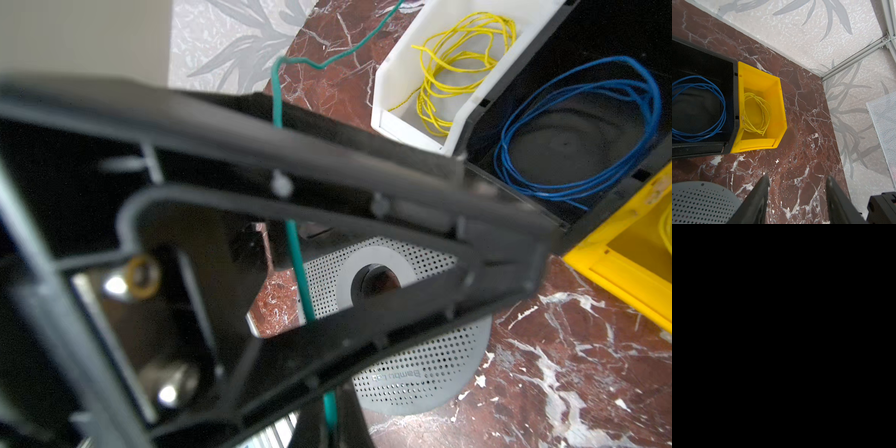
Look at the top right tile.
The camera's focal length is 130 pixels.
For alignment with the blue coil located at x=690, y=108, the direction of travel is left.
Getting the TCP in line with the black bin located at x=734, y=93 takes 12.0 centimeters left and 0.7 centimeters up.
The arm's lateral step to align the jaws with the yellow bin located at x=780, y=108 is 4.0 centimeters left.
